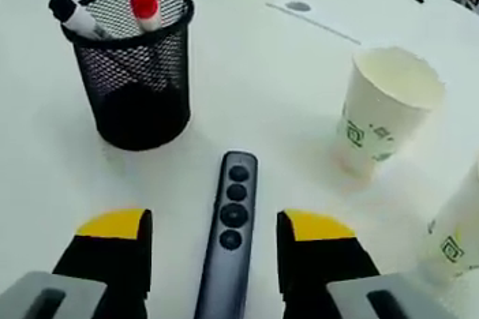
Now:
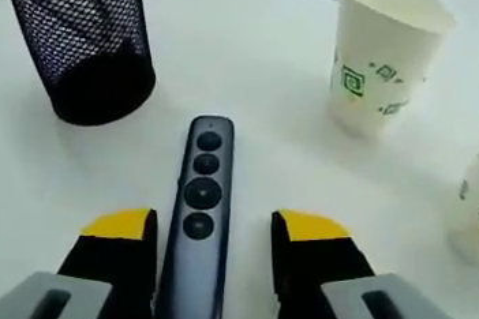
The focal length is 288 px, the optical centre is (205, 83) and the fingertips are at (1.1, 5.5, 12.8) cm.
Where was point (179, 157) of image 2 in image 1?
[213, 184]
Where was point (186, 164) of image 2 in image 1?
[220, 191]
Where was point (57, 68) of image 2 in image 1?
[107, 99]
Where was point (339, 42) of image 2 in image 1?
[347, 101]
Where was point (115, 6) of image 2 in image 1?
[166, 56]
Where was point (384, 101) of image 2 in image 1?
[377, 151]
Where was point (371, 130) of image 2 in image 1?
[366, 171]
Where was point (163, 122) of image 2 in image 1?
[197, 151]
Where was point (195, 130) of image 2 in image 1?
[227, 163]
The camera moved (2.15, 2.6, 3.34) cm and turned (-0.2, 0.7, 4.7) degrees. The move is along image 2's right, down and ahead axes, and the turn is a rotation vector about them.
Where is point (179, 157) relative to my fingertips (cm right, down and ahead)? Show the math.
Match in image 1: (213, 184)
Lens distortion: small
Without the rotation = (213, 184) rotated by (0.2, -0.7, -4.7) degrees = (218, 182)
Parallax in x = 218 − 179 = 39 px
Pixels from centre = 218 − 205 = 13 px
Depth = (focal length × move right − pixels from centre × move ahead) ÷ parallax = (288 × 2.15 − 13 × 3.34) ÷ 39 = (619.2 − 43.42) ÷ 39 = 575.78 ÷ 39 = 14.8 cm
Right of the camera = (x − centre x) × depth ÷ focal length = (179 − 205) × 14.8 ÷ 288 = -1.3 cm
Down from the camera = (y − centre y) × depth ÷ focal length = (157 − 83) × 14.8 ÷ 288 = 3.8 cm
From the fingertips = (right, down, depth) − fingertips = (-1.3, 3.8, 14.8) − (1.1, 5.5, 12.8) = (-2.4, -1.7, 2.0) cm
Would closing now pinch that exact spot? no
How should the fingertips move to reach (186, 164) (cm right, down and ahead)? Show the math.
Match in image 1: (220, 191)
Lens distortion: small
Without the rotation = (220, 191) rotated by (0.2, -0.7, -4.7) degrees = (225, 188)
Parallax in x = 225 − 186 = 39 px
Pixels from centre = 225 − 205 = 20 px
Depth = (focal length × move right − pixels from centre × move ahead) ÷ parallax = (288 × 2.15 − 20 × 3.34) ÷ 39 = (619.2 − 66.8) ÷ 39 = 552.4 ÷ 39 = 14.2 cm
Right of the camera = (x − centre x) × depth ÷ focal length = (186 − 205) × 14.2 ÷ 288 = -0.9 cm
Down from the camera = (y − centre y) × depth ÷ focal length = (164 − 83) × 14.2 ÷ 288 = 4.0 cm
From the fingertips = (right, down, depth) − fingertips = (-0.9, 4.0, 14.2) − (1.1, 5.5, 12.8) = (-2.0, -1.5, 1.4) cm
Would closing now pinch that exact spot? maybe
